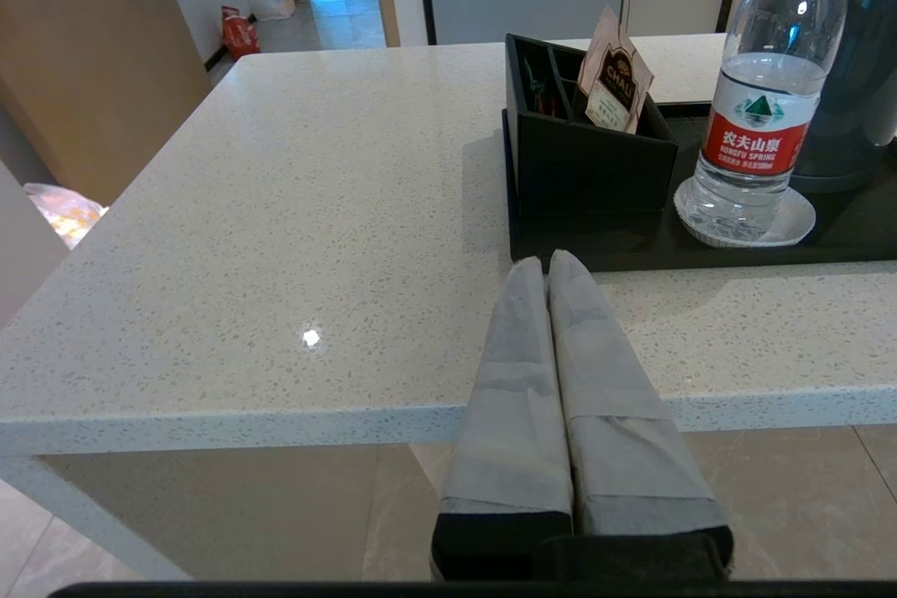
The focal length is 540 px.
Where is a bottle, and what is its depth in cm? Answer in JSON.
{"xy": [784, 34], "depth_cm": 30.8}
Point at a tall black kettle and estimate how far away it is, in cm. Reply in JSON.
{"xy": [895, 30], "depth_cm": 36.1}
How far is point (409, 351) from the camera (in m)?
0.338
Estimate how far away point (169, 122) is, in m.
2.261
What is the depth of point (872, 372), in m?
0.313
